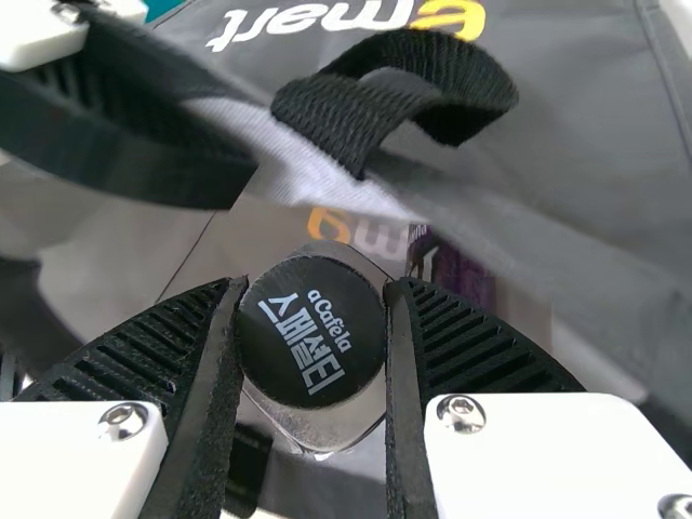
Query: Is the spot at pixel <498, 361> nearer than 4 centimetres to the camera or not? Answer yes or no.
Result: No.
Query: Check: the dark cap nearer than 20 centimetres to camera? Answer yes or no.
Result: Yes.
